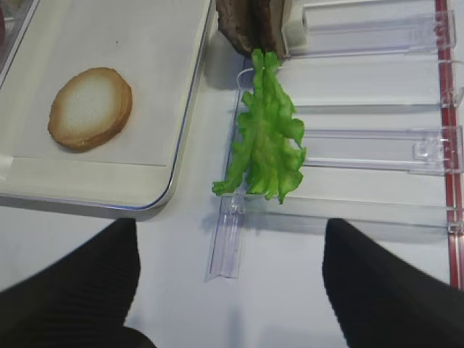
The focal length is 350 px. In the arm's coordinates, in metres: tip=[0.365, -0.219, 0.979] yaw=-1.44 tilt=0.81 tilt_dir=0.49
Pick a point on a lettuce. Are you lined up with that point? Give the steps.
Lettuce: at (266, 155)
Going straight down, the gripper lands at: (309, 272)
Gap right in the picture ≈ -0.018 m
Gap up in the picture ≈ 0.079 m
Picture right, in the arm's axes = (cos(yaw), sin(yaw)) = (cos(-1.44), sin(-1.44)) = (0.130, -0.991)
Picture up, in the arm's axes = (-sin(yaw), cos(yaw)) = (0.991, 0.130)
Move = gap right · picture right + gap up · picture up = -0.018 · (0.130, -0.991) + 0.079 · (0.991, 0.130) = (0.076, 0.028) m
Goal = tip + move = (0.365, -0.219) + (0.076, 0.028) = (0.441, -0.191) m
Length of the move = √(0.076² + 0.028²) = 0.081 m
Lined up (within 0.02 m)? 0.081 ≥ 0.02, so no
